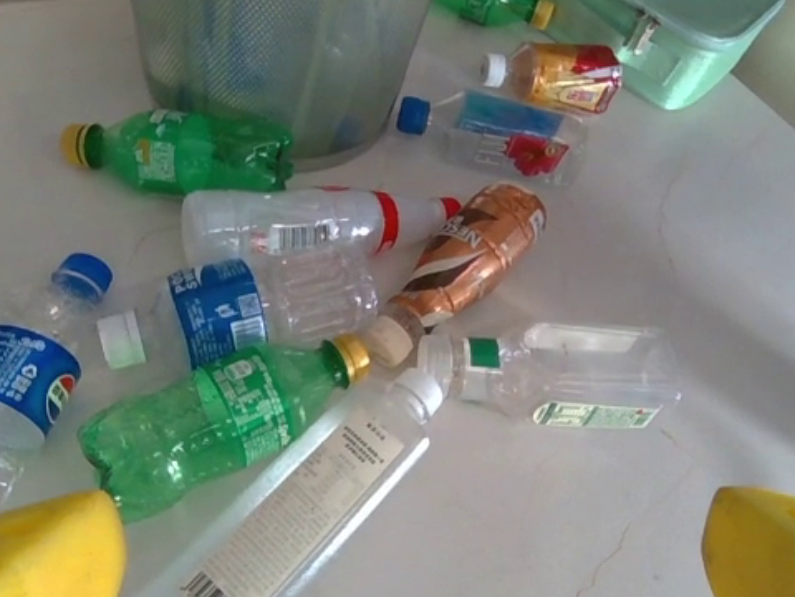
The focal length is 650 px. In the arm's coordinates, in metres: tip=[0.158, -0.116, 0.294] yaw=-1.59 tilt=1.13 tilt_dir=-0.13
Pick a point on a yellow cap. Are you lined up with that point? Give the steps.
Yellow cap: pixel (351, 347)
Where the gripper would land if lowered straight down: below the picture
Gap right in the picture ~ 0.021 m
Gap up in the picture ~ 0.180 m
Picture right, in the arm's axes = (cos(yaw), sin(yaw)) = (cos(-1.59), sin(-1.59)) = (-0.019, -1.000)
Picture up, in the arm's axes = (-sin(yaw), cos(yaw)) = (1.000, -0.019)
Move = gap right * picture right + gap up * picture up = 0.021 * (-0.019, -1.000) + 0.180 * (1.000, -0.019) = (0.180, -0.024) m
Goal = tip + move = (0.158, -0.116) + (0.180, -0.024) = (0.338, -0.140) m
Length of the move = sqrt(0.180**2 + (-0.024)**2) = 0.182 m
Lined up (within 0.02 m)? 0.182 >= 0.02, so no
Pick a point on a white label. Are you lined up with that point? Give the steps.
White label: pixel (318, 496)
Where the gripper would land if lowered straight down: below the picture
Gap right in the picture ~ 0.006 m
Gap up in the picture ~ 0.084 m
Picture right, in the arm's axes = (cos(yaw), sin(yaw)) = (cos(-1.59), sin(-1.59)) = (-0.019, -1.000)
Picture up, in the arm's axes = (-sin(yaw), cos(yaw)) = (1.000, -0.019)
Move = gap right * picture right + gap up * picture up = 0.006 * (-0.019, -1.000) + 0.084 * (1.000, -0.019) = (0.084, -0.008) m
Goal = tip + move = (0.158, -0.116) + (0.084, -0.008) = (0.242, -0.124) m
Length of the move = sqrt(0.084**2 + (-0.008)**2) = 0.084 m
Lined up (within 0.02 m)? 0.084 >= 0.02, so no
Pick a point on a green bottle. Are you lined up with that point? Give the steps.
Green bottle: pixel (226, 418)
Where the gripper would land if lowered straight down: below the picture
Gap right in the picture ~ -0.044 m
Gap up in the picture ~ 0.120 m
Picture right, in the arm's axes = (cos(yaw), sin(yaw)) = (cos(-1.59), sin(-1.59)) = (-0.019, -1.000)
Picture up, in the arm's axes = (-sin(yaw), cos(yaw)) = (1.000, -0.019)
Move = gap right * picture right + gap up * picture up = -0.044 * (-0.019, -1.000) + 0.120 * (1.000, -0.019) = (0.121, 0.042) m
Goal = tip + move = (0.158, -0.116) + (0.121, 0.042) = (0.279, -0.074) m
Length of the move = sqrt(0.121**2 + 0.042**2) = 0.128 m
Lined up (within 0.02 m)? 0.128 >= 0.02, so no
